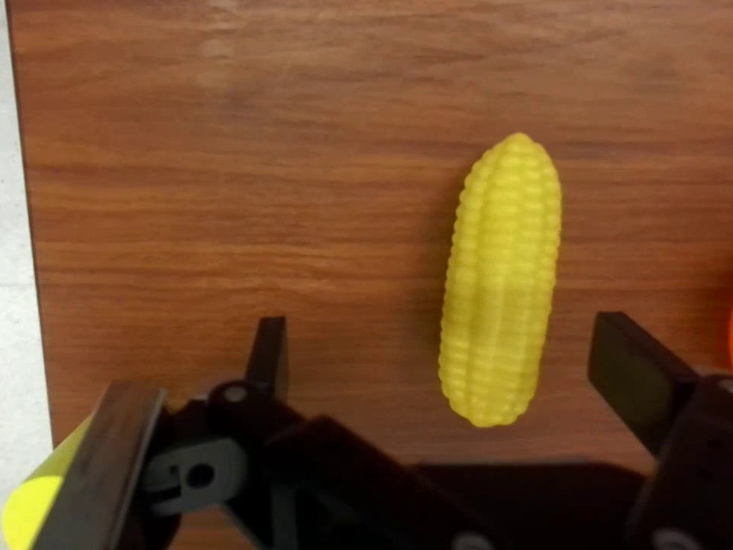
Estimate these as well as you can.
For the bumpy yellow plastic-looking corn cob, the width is 3 centimetres.
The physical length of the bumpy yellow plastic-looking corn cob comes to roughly 9 centimetres.
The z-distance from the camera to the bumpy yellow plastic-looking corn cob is 16 centimetres.
